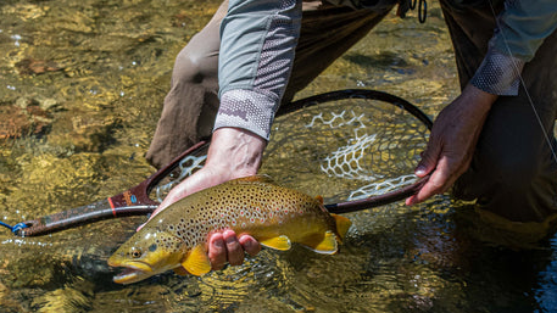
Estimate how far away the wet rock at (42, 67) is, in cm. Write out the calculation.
Opposite edges: (15, 65), (62, 67)
Actual size ≈ 32.5 cm
Size in the image = √((62 − 15)² + (67 − 65)²) = 47 px
Focal length ≈ 730 px
Distance from the camera = focal length × actual size ÷ size in the image = 730 × 32.5 ÷ 47 = 504.8 cm
